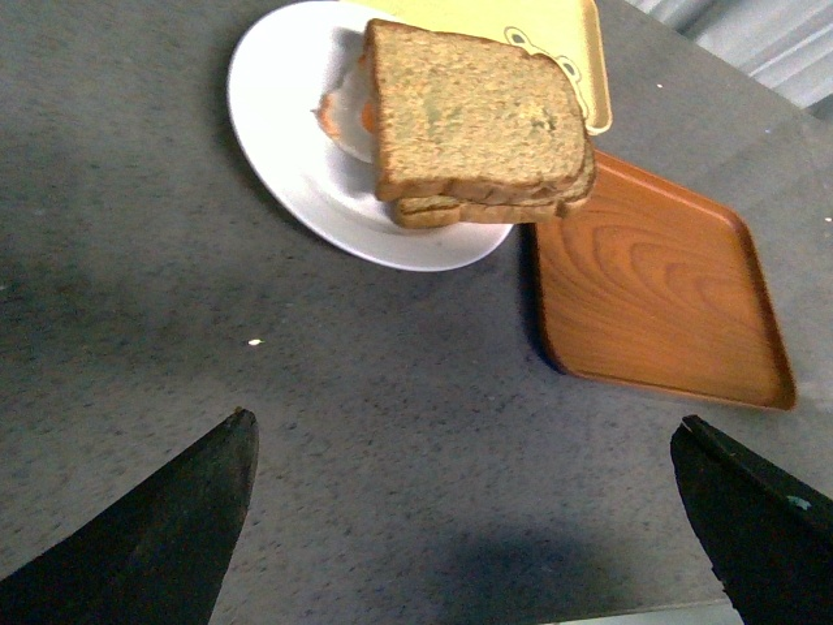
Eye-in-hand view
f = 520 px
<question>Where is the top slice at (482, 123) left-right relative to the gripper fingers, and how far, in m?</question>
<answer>0.032 m to the right</answer>
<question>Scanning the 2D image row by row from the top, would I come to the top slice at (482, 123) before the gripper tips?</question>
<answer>yep</answer>
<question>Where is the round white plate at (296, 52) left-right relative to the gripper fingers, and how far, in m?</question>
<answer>0.084 m to the left</answer>
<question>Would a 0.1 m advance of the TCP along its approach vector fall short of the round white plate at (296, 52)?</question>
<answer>yep</answer>
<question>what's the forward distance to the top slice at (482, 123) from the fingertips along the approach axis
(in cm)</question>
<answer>25.6 cm</answer>
